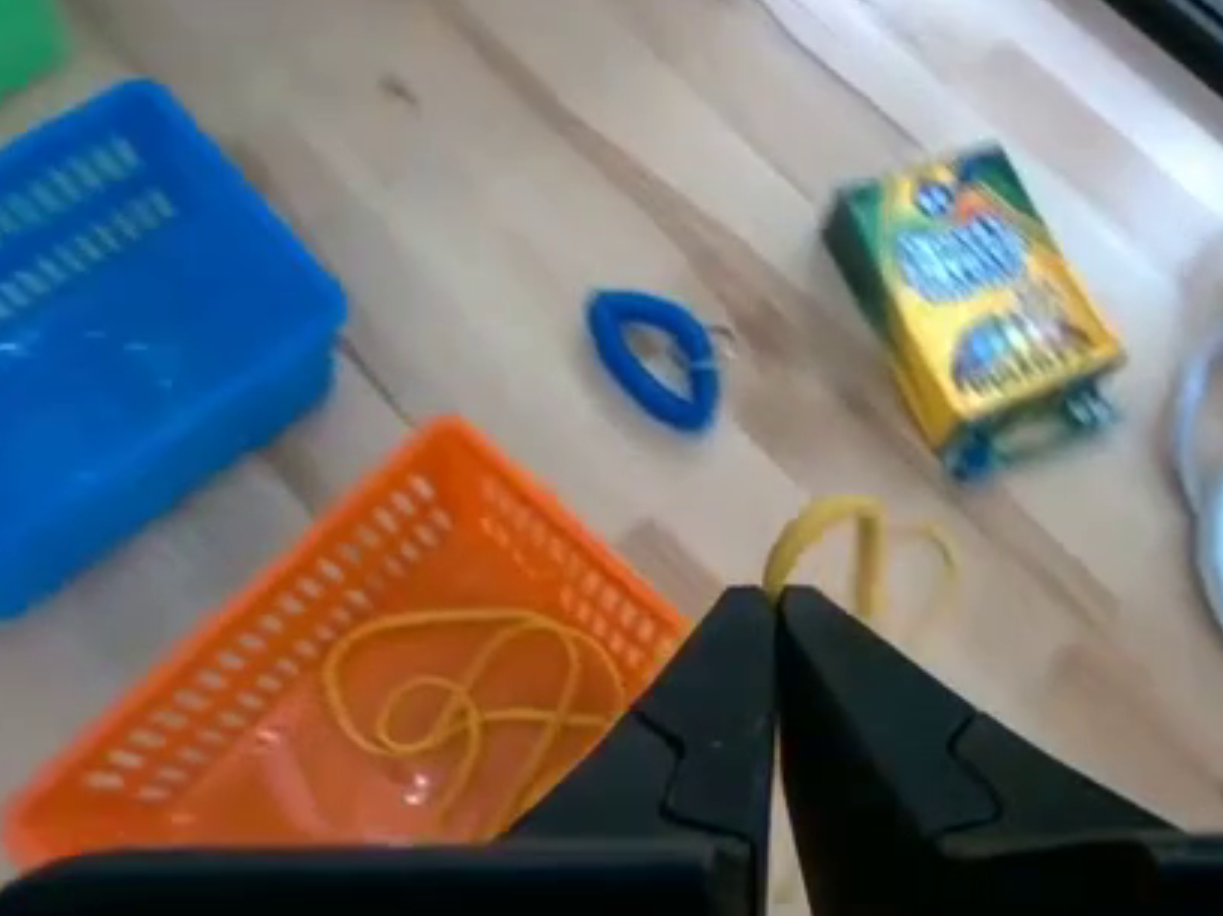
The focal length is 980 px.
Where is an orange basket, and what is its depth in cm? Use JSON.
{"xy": [215, 763], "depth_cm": 29.0}
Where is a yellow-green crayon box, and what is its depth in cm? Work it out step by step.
Location: (1007, 348)
Opposite edges: (911, 171), (1052, 448)
Span in pixels = sqrt((1052 - 911)^2 + (448 - 171)^2) = 311 px
Real span ≈ 11.5 cm
Distance = focal length * real span / span in pixels = 980 * 11.5 / 311 = 36.2 cm
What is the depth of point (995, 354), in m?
0.344
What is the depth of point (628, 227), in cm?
37.6
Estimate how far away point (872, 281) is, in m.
0.359
